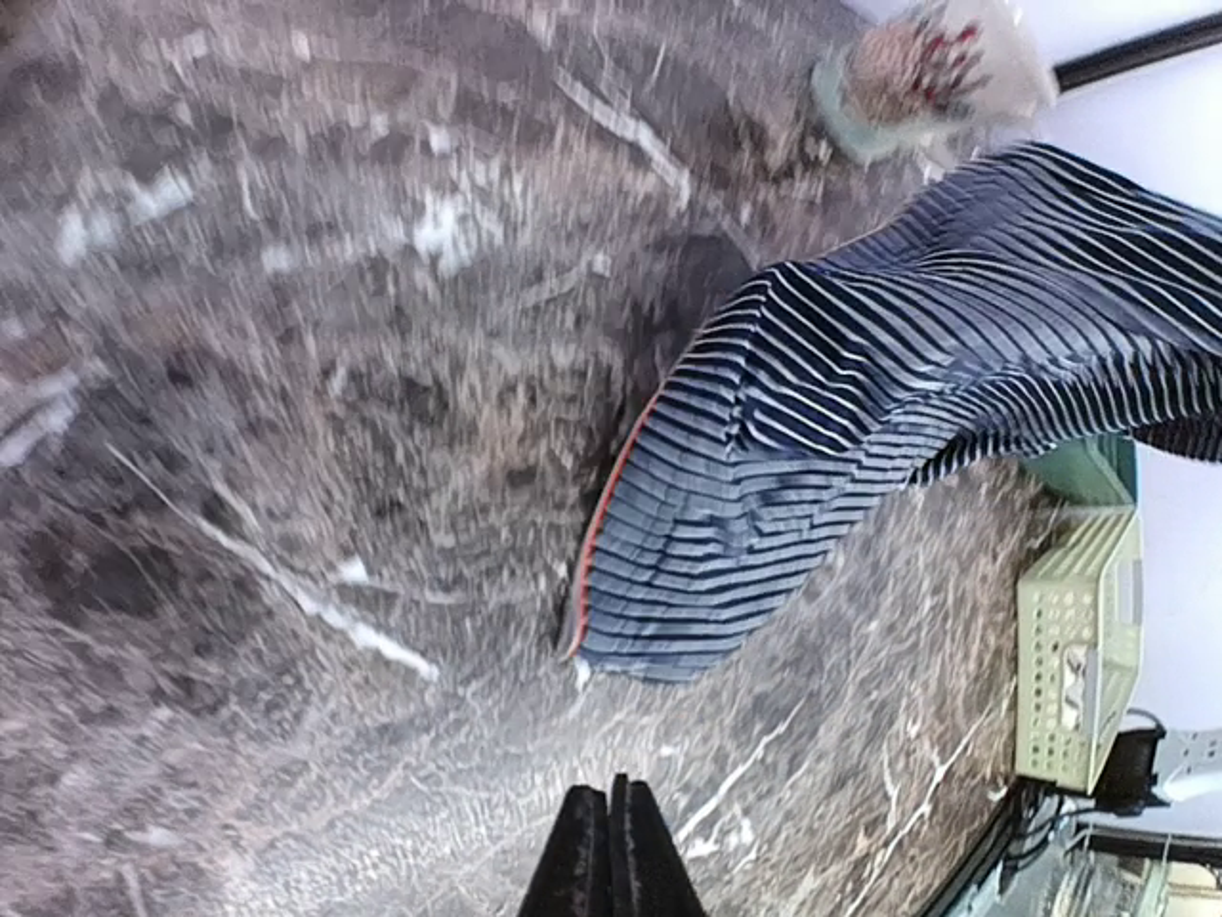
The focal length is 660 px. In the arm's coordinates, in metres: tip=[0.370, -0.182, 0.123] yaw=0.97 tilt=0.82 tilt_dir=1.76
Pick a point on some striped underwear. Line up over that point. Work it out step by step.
Striped underwear: at (833, 373)
Going straight down, the gripper lands at: (384, 686)
Error right in the image ≈ 0.114 m
Error up in the image ≈ 0.093 m
Image right, in the arm's axes = (cos(yaw), sin(yaw)) = (cos(0.97), sin(0.97)) = (0.565, 0.825)
Image up, in the arm's axes = (-sin(yaw), cos(yaw)) = (-0.825, 0.565)
Move = error right × image right + error up × image up = 0.114 × (0.565, 0.825) + 0.093 × (-0.825, 0.565) = (-0.012, 0.147) m
Goal = tip + move = (0.370, -0.182) + (-0.012, 0.147) = (0.358, -0.035) m
Distance to move = √((-0.012)² + 0.147²) = 0.147 m
Lined up before moving (within 0.02 m)? 0.147 ≥ 0.02, so no
